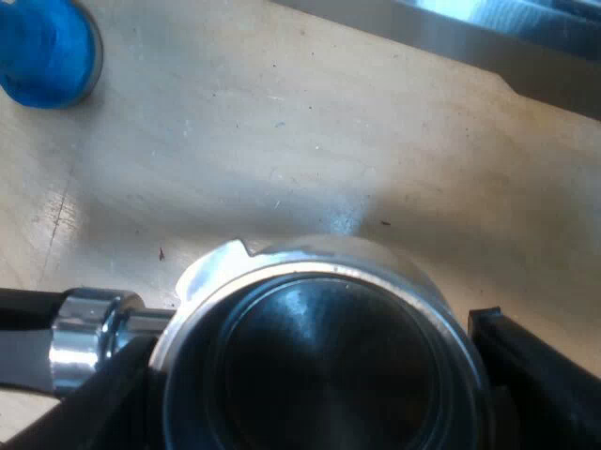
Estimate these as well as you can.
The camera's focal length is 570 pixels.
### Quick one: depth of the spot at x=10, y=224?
27.7 cm from the camera.

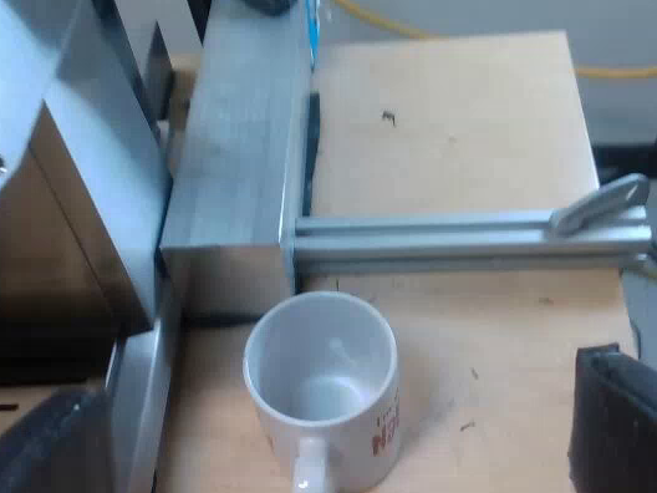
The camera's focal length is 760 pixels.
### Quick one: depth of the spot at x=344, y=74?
66.1 cm from the camera.

